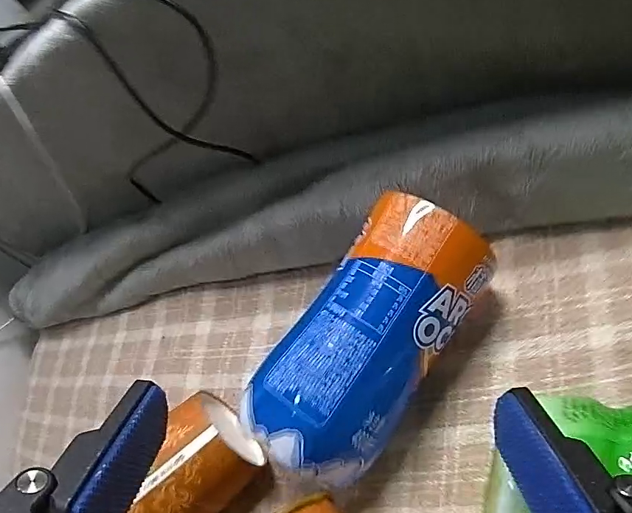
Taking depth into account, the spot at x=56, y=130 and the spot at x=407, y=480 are 0.295m apart.
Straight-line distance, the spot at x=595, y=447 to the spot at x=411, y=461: 0.102m.
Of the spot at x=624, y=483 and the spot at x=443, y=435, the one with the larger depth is the spot at x=443, y=435.
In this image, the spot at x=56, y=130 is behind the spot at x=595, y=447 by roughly 0.155m.
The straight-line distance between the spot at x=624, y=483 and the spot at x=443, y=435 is 0.133m.
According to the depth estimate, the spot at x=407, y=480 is 0.187m from the camera.
